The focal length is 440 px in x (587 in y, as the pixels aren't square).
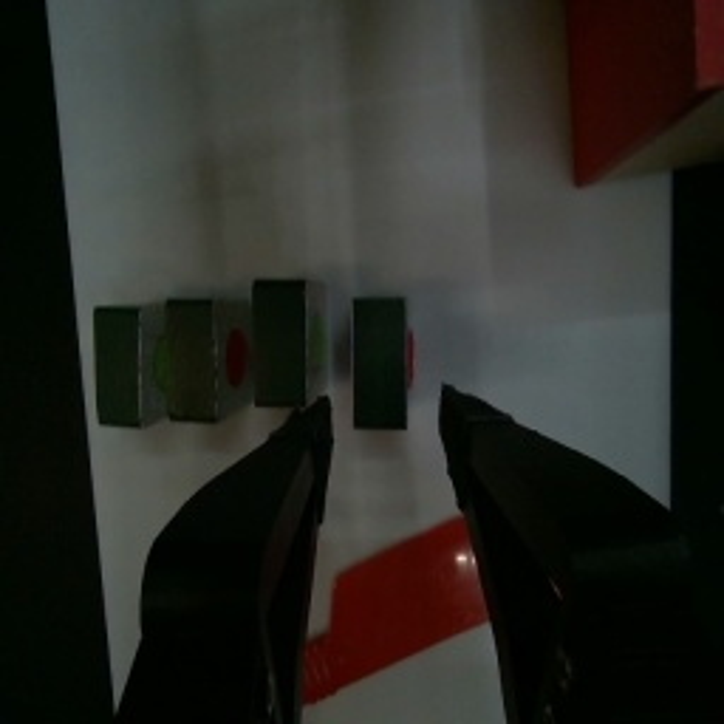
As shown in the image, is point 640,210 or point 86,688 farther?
point 86,688

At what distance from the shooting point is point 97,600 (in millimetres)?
227

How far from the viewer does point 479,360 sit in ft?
0.647

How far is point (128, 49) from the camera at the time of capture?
0.667ft

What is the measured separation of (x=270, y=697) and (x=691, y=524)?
0.649 ft

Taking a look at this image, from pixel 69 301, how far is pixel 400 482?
17.4cm

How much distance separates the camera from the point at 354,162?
0.644ft

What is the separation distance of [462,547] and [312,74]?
0.570 ft

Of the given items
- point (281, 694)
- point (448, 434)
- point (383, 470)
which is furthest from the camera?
point (383, 470)

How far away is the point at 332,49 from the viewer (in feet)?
0.636

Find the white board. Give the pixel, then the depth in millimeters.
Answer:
[340, 142], 196 millimeters

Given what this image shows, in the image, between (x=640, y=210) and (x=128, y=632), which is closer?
(x=640, y=210)

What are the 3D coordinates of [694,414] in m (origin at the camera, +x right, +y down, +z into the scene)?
(0.142, 0.017, 0.189)

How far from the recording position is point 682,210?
183mm

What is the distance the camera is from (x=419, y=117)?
0.630ft

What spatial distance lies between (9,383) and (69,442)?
0.039m

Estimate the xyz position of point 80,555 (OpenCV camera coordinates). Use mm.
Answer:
(-147, 75, 226)

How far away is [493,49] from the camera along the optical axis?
18.7 cm
